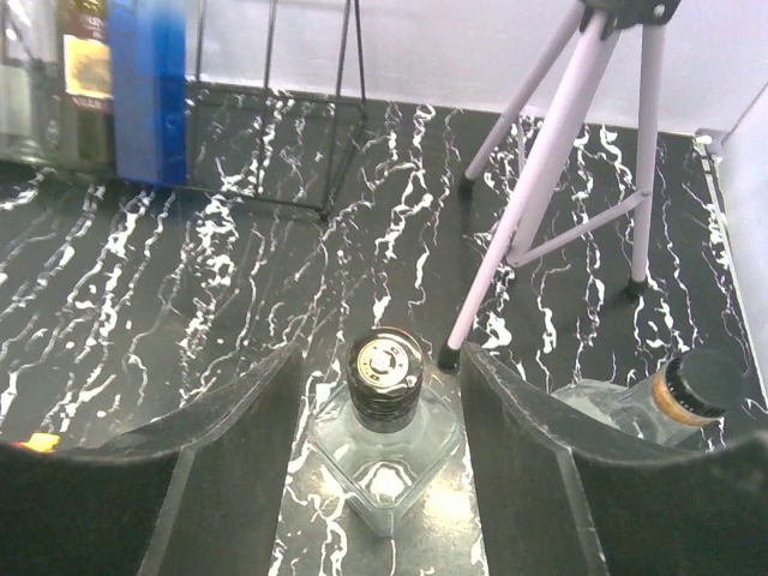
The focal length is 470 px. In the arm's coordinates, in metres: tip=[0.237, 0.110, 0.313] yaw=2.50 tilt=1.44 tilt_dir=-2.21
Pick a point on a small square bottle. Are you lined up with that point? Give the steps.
Small square bottle: pixel (385, 435)
Where the gripper would land if lowered straight down: (381, 378)
Gap right in the picture ≈ 0.000 m
Gap up in the picture ≈ -0.005 m
Picture right, in the arm's axes = (cos(yaw), sin(yaw)) = (cos(2.50), sin(2.50)) = (-0.801, 0.598)
Picture up, in the arm's axes = (-sin(yaw), cos(yaw)) = (-0.598, -0.801)
Move = gap right × picture right + gap up × picture up = 0.000 × (-0.801, 0.598) + (-0.005) × (-0.598, -0.801) = (0.003, 0.004) m
Goal = tip + move = (0.237, 0.110) + (0.003, 0.004) = (0.240, 0.114) m
Length of the move = √(0.003² + 0.004²) = 0.005 m
Lined up (within 0.02 m)? 0.005 < 0.02, so yes
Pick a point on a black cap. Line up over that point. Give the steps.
Black cap: pixel (705, 383)
Where the gripper would land if lowered straight down: (381, 378)
Gap right in the picture ≈ 0.133 m
Gap up in the picture ≈ 0.009 m
Picture right, in the arm's axes = (cos(yaw), sin(yaw)) = (cos(2.50), sin(2.50)) = (-0.801, 0.598)
Picture up, in the arm's axes = (-sin(yaw), cos(yaw)) = (-0.598, -0.801)
Move = gap right × picture right + gap up × picture up = 0.133 × (-0.801, 0.598) + 0.009 × (-0.598, -0.801) = (-0.112, 0.072) m
Goal = tip + move = (0.237, 0.110) + (-0.112, 0.072) = (0.125, 0.182) m
Length of the move = √((-0.112)² + 0.072²) = 0.133 m
Lined up to begin with (within 0.02 m)? 0.133 ≥ 0.02, so no
